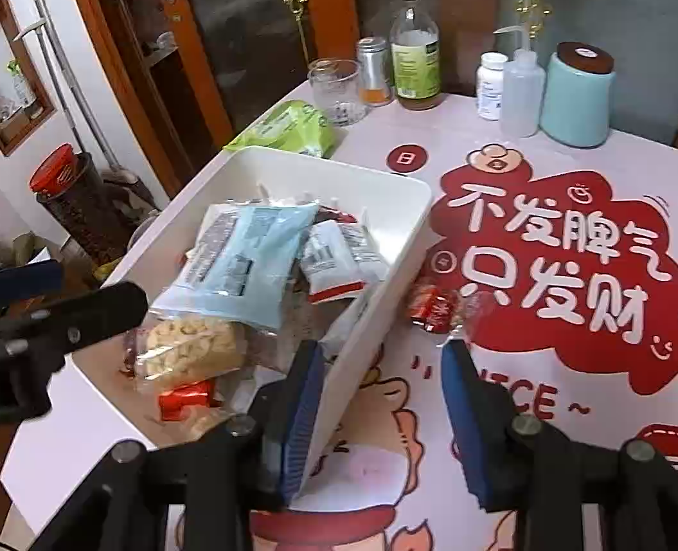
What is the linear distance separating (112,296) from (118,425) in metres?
0.313

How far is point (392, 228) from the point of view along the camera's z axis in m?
0.420

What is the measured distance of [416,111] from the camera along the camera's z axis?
586 millimetres

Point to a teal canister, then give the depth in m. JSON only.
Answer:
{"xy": [575, 98], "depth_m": 0.419}

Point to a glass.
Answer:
(339,98)

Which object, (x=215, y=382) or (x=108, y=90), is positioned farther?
(x=108, y=90)

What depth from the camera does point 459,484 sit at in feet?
0.896

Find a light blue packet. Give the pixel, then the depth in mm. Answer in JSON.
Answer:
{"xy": [245, 269], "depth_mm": 341}

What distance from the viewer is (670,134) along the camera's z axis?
0.468 metres

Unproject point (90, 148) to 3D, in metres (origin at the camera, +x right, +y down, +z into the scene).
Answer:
(-0.977, -0.464, 1.247)

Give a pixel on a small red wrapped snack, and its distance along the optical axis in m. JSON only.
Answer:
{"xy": [424, 303], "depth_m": 0.343}

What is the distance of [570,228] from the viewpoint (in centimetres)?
39.6

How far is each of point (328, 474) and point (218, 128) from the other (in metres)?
0.999

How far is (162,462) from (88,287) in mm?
1496

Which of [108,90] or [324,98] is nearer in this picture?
[324,98]

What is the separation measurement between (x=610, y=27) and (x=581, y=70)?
14.2 centimetres

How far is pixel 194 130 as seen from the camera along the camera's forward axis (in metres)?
1.292

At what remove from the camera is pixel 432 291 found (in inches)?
13.66

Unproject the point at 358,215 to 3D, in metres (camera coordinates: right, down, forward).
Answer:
(0.022, -0.066, 0.434)

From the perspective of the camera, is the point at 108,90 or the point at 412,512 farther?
the point at 108,90

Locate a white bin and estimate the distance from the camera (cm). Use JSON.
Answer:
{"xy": [398, 211], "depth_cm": 39.4}

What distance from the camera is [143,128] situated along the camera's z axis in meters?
1.118

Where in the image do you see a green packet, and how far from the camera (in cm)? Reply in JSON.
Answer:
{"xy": [287, 134], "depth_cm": 52.0}
